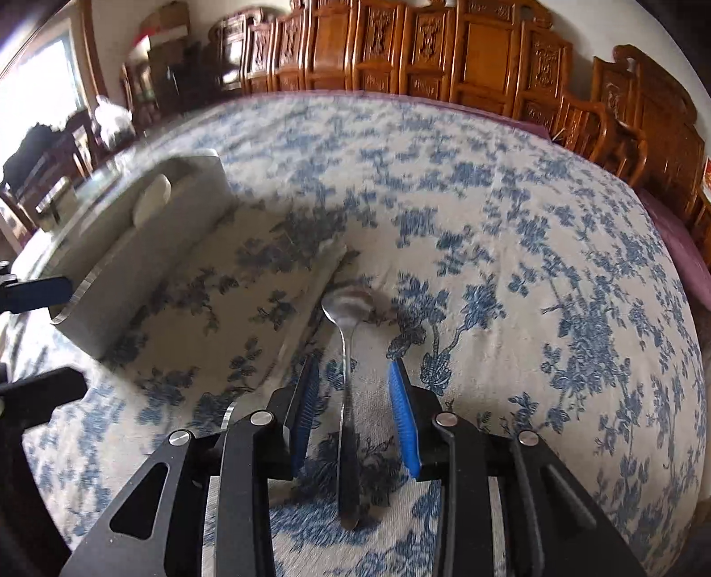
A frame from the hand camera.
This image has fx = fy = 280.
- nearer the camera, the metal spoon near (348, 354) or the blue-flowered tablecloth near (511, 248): The metal spoon.
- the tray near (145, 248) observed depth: 0.161 m.
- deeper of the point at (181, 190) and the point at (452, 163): The point at (452, 163).
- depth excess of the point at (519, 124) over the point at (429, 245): 0.558 m.
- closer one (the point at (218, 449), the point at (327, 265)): The point at (218, 449).
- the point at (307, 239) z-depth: 0.206 m.
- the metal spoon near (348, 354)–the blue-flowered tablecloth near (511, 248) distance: 0.155 m.
